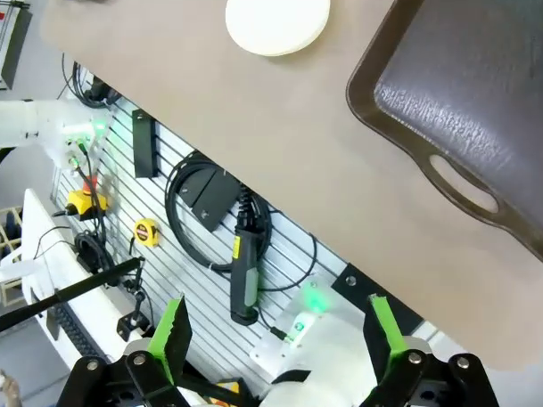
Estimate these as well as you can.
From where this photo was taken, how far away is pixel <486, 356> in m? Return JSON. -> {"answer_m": 0.281}
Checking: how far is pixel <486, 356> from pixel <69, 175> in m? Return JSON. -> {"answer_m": 1.030}
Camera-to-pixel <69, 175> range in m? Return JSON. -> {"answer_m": 0.816}
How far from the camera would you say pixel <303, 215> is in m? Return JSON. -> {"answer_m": 0.356}
